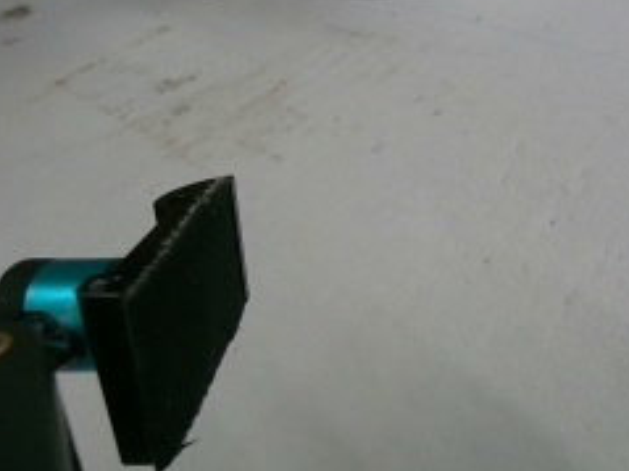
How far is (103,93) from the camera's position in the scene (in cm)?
32.3

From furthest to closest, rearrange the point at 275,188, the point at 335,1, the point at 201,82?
the point at 335,1 → the point at 201,82 → the point at 275,188

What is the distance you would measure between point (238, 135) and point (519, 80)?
12.7cm

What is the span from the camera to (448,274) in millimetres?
177

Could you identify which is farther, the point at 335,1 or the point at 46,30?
the point at 46,30

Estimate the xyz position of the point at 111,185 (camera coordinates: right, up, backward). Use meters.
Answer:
(-0.084, 0.021, -0.257)

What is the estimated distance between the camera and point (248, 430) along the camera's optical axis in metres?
0.16

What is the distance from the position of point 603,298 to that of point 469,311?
3.9 cm

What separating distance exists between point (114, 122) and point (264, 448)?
0.20m

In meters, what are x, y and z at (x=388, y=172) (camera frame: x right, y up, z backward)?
(0.029, 0.024, -0.220)

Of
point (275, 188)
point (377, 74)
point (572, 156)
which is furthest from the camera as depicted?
point (377, 74)

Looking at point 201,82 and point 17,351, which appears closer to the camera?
point 17,351

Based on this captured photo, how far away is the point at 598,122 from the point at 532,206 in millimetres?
55

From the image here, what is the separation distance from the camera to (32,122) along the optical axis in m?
0.32

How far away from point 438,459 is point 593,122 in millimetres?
148

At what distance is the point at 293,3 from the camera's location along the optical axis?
35.5 cm

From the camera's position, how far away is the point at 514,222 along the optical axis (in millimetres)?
185

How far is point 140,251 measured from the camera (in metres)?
0.09

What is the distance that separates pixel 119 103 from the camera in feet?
1.01

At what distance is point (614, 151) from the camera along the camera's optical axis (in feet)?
0.65

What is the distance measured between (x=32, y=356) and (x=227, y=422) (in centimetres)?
9.8

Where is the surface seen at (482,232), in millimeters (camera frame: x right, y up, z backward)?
(57, 1, -186)

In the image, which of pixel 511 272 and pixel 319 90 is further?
pixel 319 90
